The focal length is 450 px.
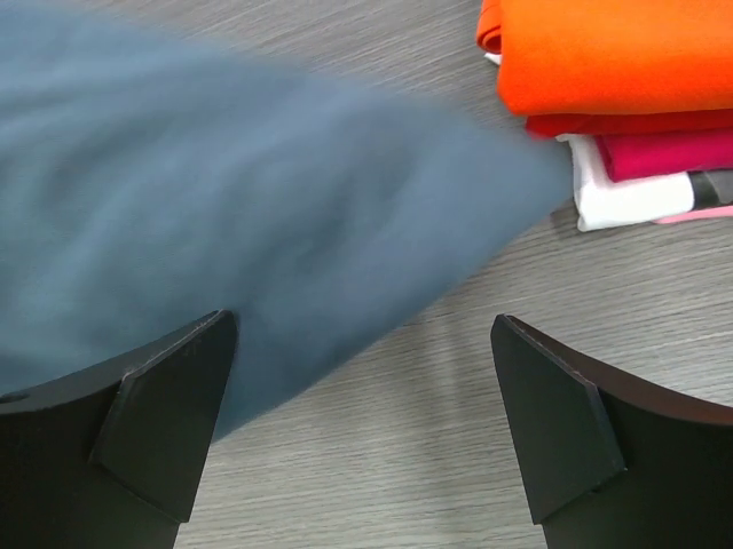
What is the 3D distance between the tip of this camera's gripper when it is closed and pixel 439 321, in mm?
88

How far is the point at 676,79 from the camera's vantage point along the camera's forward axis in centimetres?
13.3

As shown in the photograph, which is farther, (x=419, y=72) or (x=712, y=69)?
(x=419, y=72)

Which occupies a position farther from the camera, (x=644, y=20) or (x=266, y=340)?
(x=266, y=340)

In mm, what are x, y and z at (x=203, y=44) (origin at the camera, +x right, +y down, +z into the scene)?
(-121, -169, 327)

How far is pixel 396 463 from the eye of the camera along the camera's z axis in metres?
0.217

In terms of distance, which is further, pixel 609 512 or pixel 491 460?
pixel 491 460

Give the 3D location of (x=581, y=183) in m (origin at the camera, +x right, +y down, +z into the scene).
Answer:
(0.094, -0.040, 0.196)

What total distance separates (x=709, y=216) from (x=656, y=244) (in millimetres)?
25

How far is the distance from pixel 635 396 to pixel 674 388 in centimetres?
14.0

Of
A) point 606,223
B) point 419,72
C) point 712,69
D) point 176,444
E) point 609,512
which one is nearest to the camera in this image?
point 609,512

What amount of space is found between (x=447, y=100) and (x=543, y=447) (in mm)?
206

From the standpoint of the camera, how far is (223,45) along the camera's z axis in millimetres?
320

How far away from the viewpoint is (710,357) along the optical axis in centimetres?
19.0

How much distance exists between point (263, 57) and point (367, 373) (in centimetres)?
22.5

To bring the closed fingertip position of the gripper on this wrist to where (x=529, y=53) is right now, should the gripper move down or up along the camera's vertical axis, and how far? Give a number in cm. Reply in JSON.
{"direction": "up", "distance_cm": 8.7}

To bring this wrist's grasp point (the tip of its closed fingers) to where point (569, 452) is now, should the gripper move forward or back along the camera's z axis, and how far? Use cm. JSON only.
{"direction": "back", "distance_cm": 5.6}

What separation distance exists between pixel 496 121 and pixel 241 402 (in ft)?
0.634

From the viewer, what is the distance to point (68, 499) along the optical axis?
0.071m

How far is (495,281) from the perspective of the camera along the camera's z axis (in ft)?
0.736

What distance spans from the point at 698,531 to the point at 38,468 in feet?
0.308

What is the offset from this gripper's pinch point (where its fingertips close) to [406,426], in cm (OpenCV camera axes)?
(2.1, 5.7, 7.1)

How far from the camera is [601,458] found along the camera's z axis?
8.1 cm

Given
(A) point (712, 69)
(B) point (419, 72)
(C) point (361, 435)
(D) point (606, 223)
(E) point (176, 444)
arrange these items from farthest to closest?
(B) point (419, 72) > (C) point (361, 435) > (D) point (606, 223) > (A) point (712, 69) > (E) point (176, 444)

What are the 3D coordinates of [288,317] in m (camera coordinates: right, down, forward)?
(-0.031, 0.017, 0.175)

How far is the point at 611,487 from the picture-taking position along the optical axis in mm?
78

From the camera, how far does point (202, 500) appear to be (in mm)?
241
